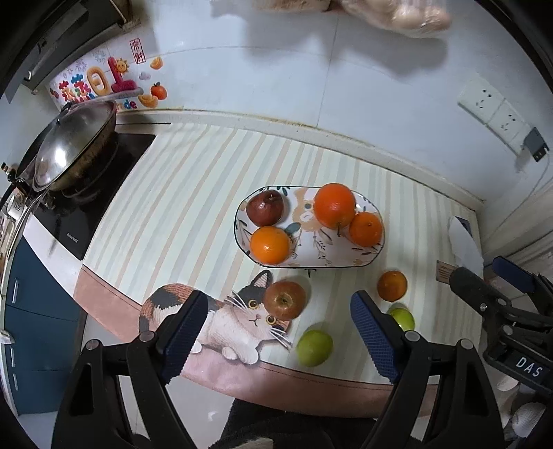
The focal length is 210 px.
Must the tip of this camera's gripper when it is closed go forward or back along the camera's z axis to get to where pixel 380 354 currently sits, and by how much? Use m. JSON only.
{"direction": "back", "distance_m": 0.058}

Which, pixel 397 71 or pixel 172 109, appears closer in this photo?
pixel 397 71

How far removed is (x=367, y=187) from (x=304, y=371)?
1.286 ft

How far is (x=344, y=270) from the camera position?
361mm

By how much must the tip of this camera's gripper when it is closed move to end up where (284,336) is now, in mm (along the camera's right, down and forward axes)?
(12, 130, 182)

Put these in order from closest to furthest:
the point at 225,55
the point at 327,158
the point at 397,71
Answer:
1. the point at 397,71
2. the point at 225,55
3. the point at 327,158

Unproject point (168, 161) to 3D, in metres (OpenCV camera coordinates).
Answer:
(-0.269, -0.178, 0.449)

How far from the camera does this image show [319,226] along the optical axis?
385 millimetres

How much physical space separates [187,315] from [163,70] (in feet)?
1.876

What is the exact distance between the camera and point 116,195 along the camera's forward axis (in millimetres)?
407

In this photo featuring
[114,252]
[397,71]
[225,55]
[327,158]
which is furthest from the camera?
[327,158]

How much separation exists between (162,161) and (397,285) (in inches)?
22.39

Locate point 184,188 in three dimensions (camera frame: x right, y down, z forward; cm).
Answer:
(-20.2, -9.9, 41.9)

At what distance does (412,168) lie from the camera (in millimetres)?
430

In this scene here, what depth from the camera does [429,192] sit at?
44.4 centimetres

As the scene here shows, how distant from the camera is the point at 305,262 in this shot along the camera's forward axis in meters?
0.346

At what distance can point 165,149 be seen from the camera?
46.5 centimetres

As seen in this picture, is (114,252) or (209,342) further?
(114,252)

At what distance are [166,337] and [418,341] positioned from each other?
0.102 meters

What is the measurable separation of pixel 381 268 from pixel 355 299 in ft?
0.984

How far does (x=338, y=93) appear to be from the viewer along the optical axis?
34.3cm

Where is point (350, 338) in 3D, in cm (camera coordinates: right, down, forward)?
(12.3, 17.7, 31.2)

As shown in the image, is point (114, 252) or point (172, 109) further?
point (172, 109)

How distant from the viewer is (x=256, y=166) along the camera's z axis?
44.6cm

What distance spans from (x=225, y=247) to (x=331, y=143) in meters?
0.336

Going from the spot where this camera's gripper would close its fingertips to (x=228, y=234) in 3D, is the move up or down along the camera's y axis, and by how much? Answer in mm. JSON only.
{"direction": "up", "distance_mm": 34}

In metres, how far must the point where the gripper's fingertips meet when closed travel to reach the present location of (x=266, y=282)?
0.224
